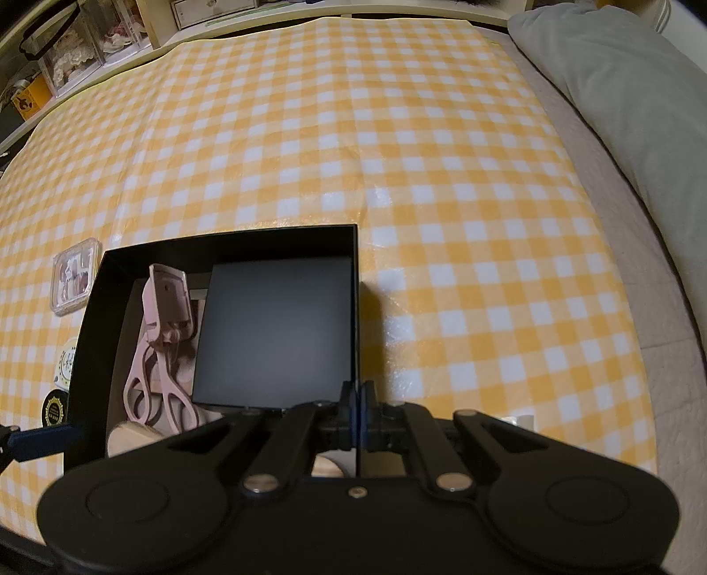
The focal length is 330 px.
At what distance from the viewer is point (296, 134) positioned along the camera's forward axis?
301 millimetres

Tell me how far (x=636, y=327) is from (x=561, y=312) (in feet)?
0.317

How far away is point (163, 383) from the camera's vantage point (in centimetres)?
19.4

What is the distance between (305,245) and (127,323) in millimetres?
162

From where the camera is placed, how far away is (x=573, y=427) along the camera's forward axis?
0.632 feet

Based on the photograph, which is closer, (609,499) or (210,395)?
(609,499)

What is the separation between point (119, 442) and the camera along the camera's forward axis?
0.518 feet

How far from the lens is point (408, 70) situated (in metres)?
0.337

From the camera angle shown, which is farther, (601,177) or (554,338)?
(601,177)

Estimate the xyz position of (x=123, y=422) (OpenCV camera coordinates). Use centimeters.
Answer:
(-16.5, 8.0, 17.6)

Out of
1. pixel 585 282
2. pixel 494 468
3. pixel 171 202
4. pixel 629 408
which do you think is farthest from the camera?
pixel 171 202

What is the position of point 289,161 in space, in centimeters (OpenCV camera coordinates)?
(-6.7, -13.9, 28.8)

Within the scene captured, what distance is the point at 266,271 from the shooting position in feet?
0.665

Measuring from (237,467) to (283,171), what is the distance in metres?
0.276

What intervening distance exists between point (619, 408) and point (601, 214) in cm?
20.4

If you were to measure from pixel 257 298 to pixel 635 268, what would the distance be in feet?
1.162

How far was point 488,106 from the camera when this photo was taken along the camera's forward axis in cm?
31.7

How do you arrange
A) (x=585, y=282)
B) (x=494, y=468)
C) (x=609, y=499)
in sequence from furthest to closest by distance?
(x=585, y=282), (x=494, y=468), (x=609, y=499)

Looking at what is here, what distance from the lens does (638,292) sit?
24.0 centimetres

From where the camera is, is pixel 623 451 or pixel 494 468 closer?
pixel 494 468

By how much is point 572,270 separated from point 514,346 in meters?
0.098

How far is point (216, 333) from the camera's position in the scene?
18.8 cm

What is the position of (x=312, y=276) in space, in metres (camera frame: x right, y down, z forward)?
(-0.029, -0.019, 0.200)
